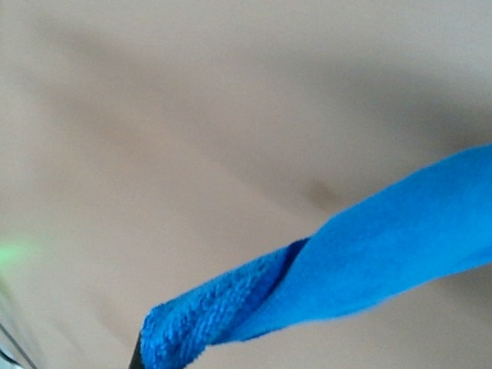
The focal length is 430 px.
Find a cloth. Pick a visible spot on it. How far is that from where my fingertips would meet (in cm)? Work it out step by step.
Where the fingertips would meet: at (163, 355), depth ~ 16.4 cm
Cloth: at (468, 211), depth ~ 16.5 cm
Ahead = object depth - fingertip depth = 16.5 - 16.4 = 0.1 cm
Right of the fingertips ~ 11.8 cm
Down from the fingertips ~ -5.5 cm
Straight-line distance = sqrt(ahead**2 + right**2 + down**2) = sqrt(0.1**2 + 11.8**2 + (-5.5)**2) = 13.0 cm
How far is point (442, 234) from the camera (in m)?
0.158
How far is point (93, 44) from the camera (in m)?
0.589
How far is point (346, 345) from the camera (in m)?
0.474
